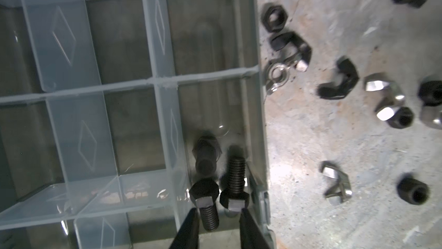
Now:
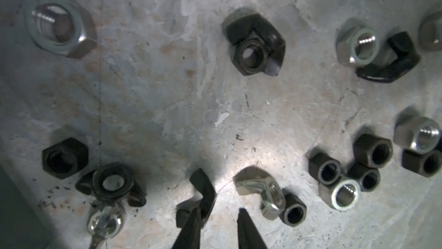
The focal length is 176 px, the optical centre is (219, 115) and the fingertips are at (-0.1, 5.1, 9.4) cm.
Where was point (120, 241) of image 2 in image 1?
[275, 97]
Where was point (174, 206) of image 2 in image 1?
[318, 84]
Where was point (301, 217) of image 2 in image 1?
[410, 122]
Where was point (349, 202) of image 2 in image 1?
out of view
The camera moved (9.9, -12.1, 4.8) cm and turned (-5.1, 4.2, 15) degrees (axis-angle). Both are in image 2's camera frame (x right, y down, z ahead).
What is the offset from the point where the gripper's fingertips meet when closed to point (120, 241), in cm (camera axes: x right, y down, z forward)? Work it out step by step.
Same point in image 1: (275, 97)
Lens distortion: small
Without the rotation = (275, 97) rotated by (5.1, -4.2, -15) degrees = (253, 69)
Shift in y = 69 - 241 = -172 px
Pixels from centre = 69 - 115 = -46 px
Depth = (focal length × move down - pixels from centre × move ahead) / shift = (176 × (-12.1) - (-46) × 4.8) / (-172) = (-2129.6 - (-220.8)) / (-172) = -1908.8 / (-172) = 11.1 cm
Right of the camera ≈ -6.2 cm
Down from the camera ≈ 7.4 cm
From the fingertips = (right, down, depth) - fingertips = (-6.2, 7.4, 11.1) - (-0.1, 5.1, 9.4) = (-6.1, 2.3, 1.7) cm
Would closing now pinch that exact spot? no
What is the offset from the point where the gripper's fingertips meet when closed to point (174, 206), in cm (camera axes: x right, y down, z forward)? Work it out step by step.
Same point in image 1: (318, 84)
Lens distortion: small
Without the rotation = (318, 84) rotated by (5.1, -4.2, -15) degrees = (291, 46)
Shift in y = 46 - 206 = -160 px
Pixels from centre = 46 - 115 = -69 px
Depth = (focal length × move down - pixels from centre × move ahead) / shift = (176 × (-12.1) - (-69) × 4.8) / (-160) = (-2129.6 - (-331.2)) / (-160) = -1798.4 / (-160) = 11.2 cm
Right of the camera ≈ -2.8 cm
Down from the camera ≈ 5.4 cm
From the fingertips = (right, down, depth) - fingertips = (-2.8, 5.4, 11.2) - (-0.1, 5.1, 9.4) = (-2.7, 0.3, 1.8) cm
Would closing now pinch that exact spot? maybe
